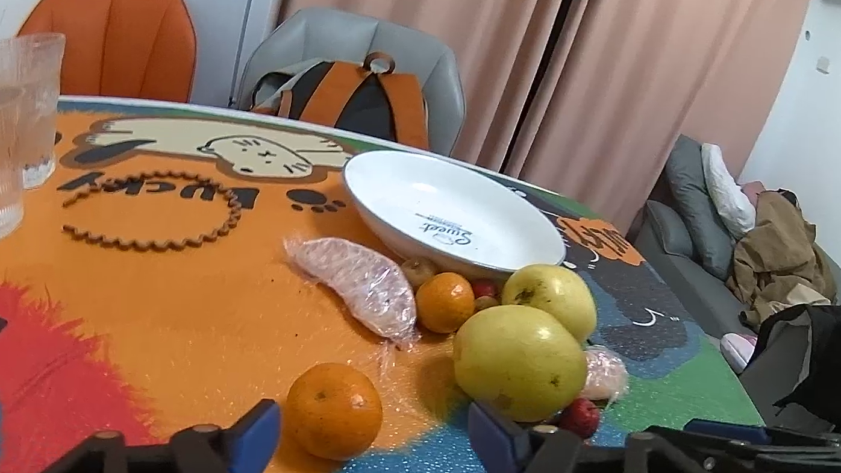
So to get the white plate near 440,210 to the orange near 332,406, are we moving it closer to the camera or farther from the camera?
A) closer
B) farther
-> A
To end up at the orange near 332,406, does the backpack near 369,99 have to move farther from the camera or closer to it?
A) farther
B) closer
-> B
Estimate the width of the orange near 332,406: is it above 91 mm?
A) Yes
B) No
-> B
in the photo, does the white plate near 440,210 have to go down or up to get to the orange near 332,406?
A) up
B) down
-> B
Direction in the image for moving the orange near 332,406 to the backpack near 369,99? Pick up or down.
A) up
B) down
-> A
